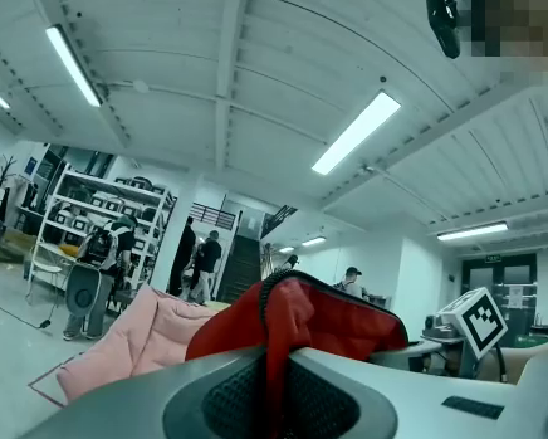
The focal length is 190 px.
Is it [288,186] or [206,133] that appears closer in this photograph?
[206,133]

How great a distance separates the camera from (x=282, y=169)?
10.563 ft

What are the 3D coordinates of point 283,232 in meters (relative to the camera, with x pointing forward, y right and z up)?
(5.010, 0.250, -0.326)

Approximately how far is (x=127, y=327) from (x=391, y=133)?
2.798 m

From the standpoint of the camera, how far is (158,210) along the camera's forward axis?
247.0cm

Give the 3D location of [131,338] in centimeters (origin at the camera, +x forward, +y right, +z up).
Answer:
(67.2, -70.8, -55.5)

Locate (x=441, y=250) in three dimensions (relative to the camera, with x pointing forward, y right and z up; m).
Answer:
(3.324, 3.654, -0.528)

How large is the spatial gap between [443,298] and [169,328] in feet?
15.957

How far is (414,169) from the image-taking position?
222.7 cm

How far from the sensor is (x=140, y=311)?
0.796m

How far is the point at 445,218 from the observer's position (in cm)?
286.4

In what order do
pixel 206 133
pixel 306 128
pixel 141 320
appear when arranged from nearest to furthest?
1. pixel 141 320
2. pixel 306 128
3. pixel 206 133

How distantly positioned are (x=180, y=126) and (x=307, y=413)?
332.0cm

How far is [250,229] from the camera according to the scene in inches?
211.04

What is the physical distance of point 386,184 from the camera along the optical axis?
2.712 meters

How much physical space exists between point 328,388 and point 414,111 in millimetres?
2321

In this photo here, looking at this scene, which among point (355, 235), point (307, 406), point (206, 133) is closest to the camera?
point (307, 406)

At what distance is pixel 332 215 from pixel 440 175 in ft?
6.768

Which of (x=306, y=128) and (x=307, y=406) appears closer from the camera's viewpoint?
(x=307, y=406)

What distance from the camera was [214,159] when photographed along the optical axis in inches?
131.40

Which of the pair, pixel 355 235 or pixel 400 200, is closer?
pixel 400 200

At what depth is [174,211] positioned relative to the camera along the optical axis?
118.06 inches

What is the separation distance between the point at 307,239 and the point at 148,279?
3.812 metres
